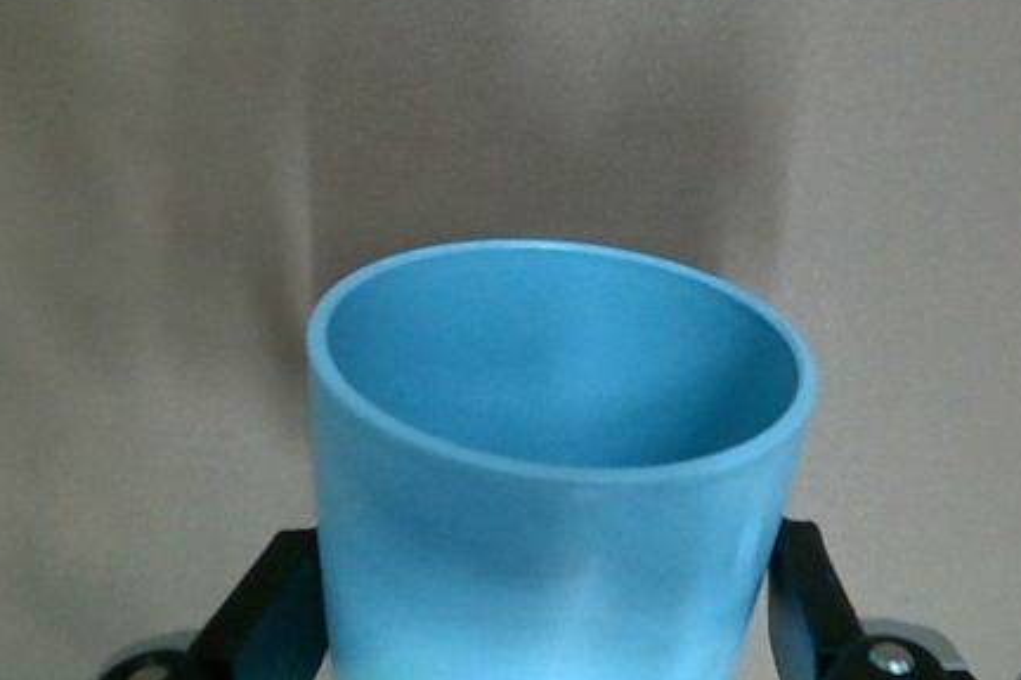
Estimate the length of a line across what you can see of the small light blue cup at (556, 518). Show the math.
True size ≈ 6.6 cm
Edges: (320, 518), (778, 518)
Size in the image = 778 - 320 = 458 px
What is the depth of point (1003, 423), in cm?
19.8
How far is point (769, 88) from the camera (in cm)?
17.6
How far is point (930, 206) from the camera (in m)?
0.18
